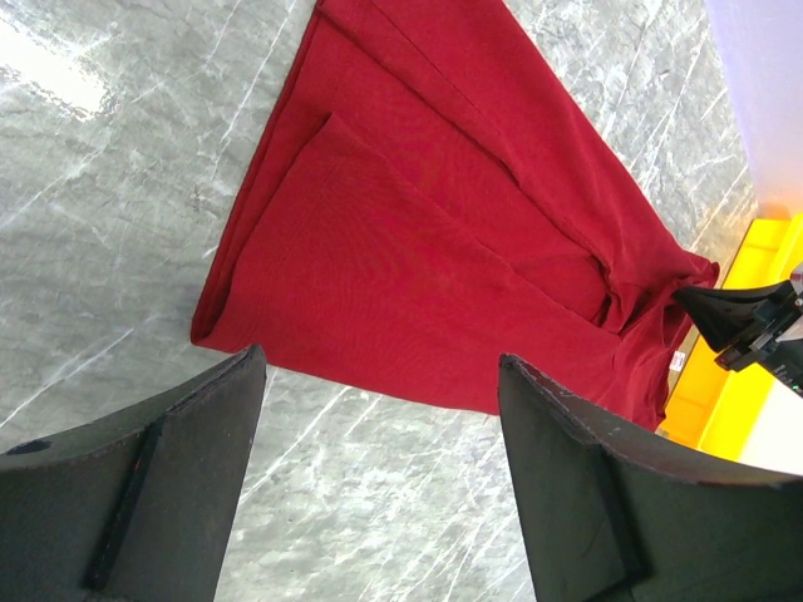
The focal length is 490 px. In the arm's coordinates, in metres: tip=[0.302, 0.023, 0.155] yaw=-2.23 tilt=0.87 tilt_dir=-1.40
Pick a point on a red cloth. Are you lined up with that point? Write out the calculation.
Red cloth: at (436, 218)
Going straight down, the gripper lands at: (219, 277)
Offset right in the picture: about 0.139 m
Offset up in the picture: about 0.023 m
Picture right, in the arm's axes = (cos(yaw), sin(yaw)) = (cos(-2.23), sin(-2.23)) = (-0.612, -0.790)
Picture up, in the arm's axes = (-sin(yaw), cos(yaw)) = (0.790, -0.612)
Move = offset right * picture right + offset up * picture up = 0.139 * (-0.612, -0.790) + 0.023 * (0.790, -0.612) = (-0.067, -0.124) m
Target = tip + move = (0.302, 0.023) + (-0.067, -0.124) = (0.235, -0.101) m
Length of the move = sqrt((-0.067)^2 + (-0.124)^2) = 0.141 m
Lined up (within 0.02 m)? 0.141 >= 0.02, so no
